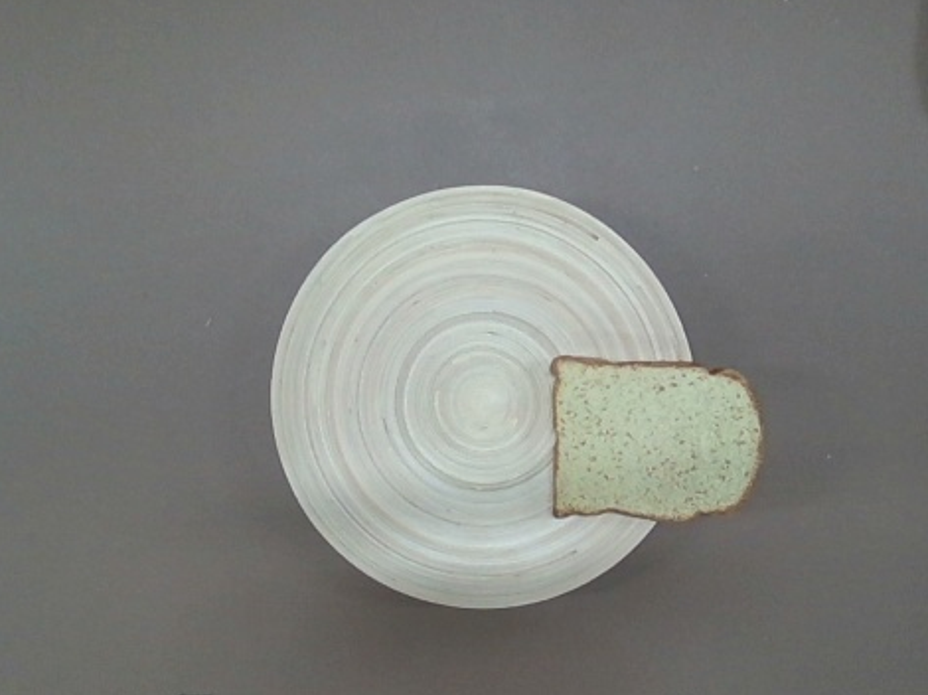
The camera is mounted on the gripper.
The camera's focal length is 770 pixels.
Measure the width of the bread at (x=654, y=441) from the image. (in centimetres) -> About 13.7 cm.
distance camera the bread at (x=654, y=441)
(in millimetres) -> It's 520 mm away.
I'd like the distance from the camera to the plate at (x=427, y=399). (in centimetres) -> Its depth is about 56.1 cm.
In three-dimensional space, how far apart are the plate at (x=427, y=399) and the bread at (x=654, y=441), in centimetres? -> About 16.5 cm, straight-line.
